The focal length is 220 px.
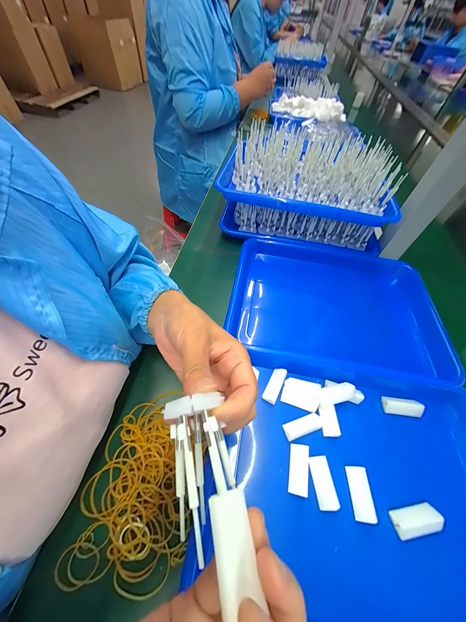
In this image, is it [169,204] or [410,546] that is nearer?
[410,546]

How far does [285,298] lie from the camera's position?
0.478 m

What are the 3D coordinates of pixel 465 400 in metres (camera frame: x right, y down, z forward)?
(0.298, 0.115, 0.284)

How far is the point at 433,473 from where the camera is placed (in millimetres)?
254

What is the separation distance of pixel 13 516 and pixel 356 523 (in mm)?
291

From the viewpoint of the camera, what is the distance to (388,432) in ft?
0.920

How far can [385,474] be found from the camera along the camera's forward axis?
254 millimetres

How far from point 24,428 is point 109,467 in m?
0.122

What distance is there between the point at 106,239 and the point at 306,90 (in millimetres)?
1530

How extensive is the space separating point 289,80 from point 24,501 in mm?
1871

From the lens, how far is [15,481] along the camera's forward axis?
148mm

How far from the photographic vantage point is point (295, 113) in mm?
1007

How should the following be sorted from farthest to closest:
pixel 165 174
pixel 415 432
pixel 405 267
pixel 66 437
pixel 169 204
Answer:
pixel 169 204
pixel 165 174
pixel 405 267
pixel 415 432
pixel 66 437

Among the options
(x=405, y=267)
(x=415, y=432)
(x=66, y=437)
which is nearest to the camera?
(x=66, y=437)

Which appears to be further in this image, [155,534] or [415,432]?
[415,432]

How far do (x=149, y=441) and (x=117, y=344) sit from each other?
0.116 metres

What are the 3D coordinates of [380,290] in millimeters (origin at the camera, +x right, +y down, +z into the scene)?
(286, -39, 429)

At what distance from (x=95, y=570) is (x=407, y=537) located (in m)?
0.296

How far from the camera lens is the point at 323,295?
1.480ft

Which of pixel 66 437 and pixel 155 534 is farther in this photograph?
pixel 155 534

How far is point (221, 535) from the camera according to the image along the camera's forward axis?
10.4cm

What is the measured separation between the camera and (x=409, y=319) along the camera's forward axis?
38.0 cm

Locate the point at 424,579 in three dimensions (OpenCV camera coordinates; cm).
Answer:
(17.3, 24.3, 20.0)
